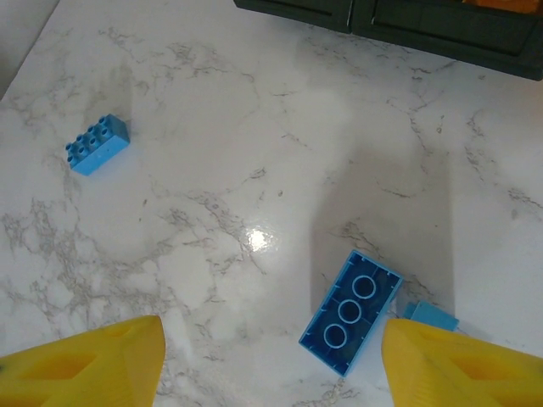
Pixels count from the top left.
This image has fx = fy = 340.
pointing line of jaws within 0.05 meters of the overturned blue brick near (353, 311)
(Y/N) N
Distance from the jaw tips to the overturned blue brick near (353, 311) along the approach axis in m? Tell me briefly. 0.078 meters from the fingertips.
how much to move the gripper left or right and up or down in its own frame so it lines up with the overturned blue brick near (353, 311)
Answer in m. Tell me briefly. Go 0.045 meters right and 0.062 meters down.
